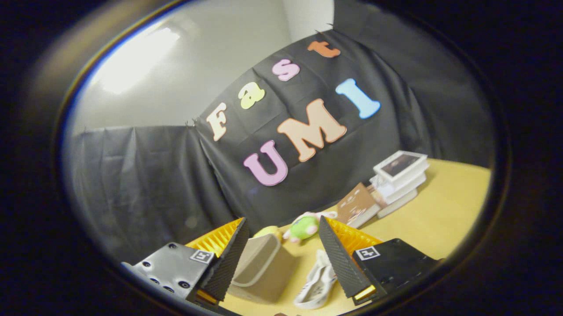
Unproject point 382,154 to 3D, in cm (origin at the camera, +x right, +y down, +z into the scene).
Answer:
(61.3, -6.7, 76.5)

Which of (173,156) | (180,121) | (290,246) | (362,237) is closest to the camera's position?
(362,237)

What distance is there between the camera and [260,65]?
1072mm

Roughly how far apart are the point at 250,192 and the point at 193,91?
1354 millimetres

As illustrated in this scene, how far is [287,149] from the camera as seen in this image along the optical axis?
1017mm

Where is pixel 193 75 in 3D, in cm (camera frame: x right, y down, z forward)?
(-93.0, -102.8, 96.9)

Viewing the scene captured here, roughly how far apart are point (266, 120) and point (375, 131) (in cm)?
79.6

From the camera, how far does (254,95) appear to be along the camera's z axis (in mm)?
1105

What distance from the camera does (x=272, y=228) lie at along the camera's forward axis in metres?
0.649

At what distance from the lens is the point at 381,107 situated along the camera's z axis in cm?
72.3

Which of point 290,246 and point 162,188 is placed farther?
point 162,188

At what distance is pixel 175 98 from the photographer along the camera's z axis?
3.475 ft

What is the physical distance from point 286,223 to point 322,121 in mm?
896

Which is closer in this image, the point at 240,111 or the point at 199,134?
the point at 240,111

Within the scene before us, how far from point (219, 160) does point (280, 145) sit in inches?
24.37

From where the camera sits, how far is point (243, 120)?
1.154 meters

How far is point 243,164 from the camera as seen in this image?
3.823 ft
